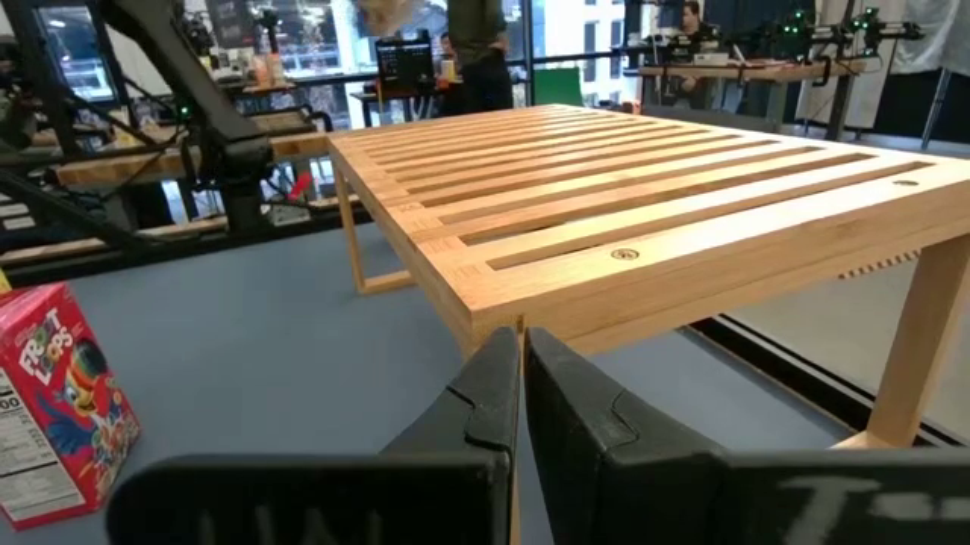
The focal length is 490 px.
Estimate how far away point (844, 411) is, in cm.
34.3
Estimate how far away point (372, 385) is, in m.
0.396
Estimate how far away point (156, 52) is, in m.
0.616
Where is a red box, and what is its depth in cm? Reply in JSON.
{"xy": [68, 424], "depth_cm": 28.4}
